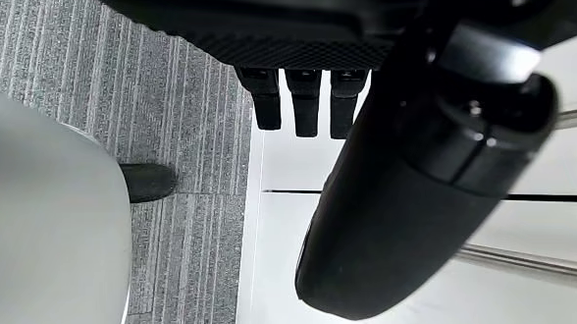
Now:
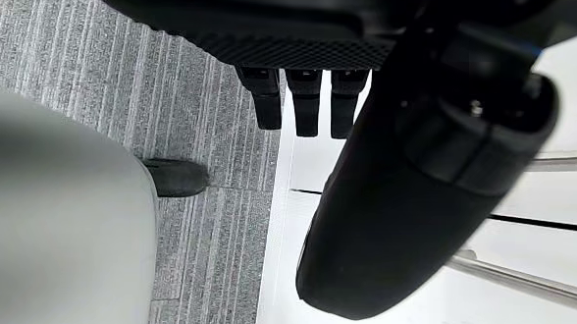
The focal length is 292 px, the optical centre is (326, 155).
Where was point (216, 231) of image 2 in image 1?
[187, 239]
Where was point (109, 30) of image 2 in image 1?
[62, 37]
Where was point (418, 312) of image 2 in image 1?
hidden
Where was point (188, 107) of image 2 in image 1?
[151, 112]
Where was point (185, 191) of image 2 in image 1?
[152, 200]
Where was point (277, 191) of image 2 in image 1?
[249, 195]
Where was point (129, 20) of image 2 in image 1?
[83, 25]
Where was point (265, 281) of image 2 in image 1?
[242, 287]
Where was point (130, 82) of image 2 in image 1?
[86, 90]
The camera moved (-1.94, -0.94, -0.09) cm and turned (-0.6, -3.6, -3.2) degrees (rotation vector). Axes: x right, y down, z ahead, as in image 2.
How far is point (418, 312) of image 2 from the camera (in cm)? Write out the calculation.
In image 1: hidden, so can't triangulate
Estimated depth: about 22.9 cm
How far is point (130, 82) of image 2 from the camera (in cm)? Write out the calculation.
In image 1: (86, 90)
Lens distortion: small
Corrected for the turn = (86, 90) rotated by (0.6, 3.6, 3.2) degrees = (119, 78)
Disparity in x = 119 - 130 = -11 px
Pixels from centre = 119 - 326 = -207 px
Depth = (focal length * move right - pixels from centre * move ahead) / disparity = (292 * (-1.94) - (-207) * (-0.09)) / (-11) = (-566.48 - 18.63) / (-11) = -585.11 / (-11) = 53.2 cm
